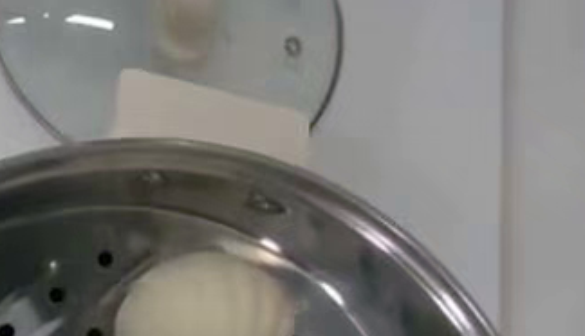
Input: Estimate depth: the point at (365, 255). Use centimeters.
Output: Close to 23.1 cm.
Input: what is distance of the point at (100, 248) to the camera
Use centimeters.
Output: I'd say 24.0 cm.
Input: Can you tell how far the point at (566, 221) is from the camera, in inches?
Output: The depth is 19.9 in.
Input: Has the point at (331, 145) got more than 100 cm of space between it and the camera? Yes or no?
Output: no
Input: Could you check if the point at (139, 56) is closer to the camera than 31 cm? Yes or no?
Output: no
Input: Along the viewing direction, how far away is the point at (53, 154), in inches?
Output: 6.8 in or so.
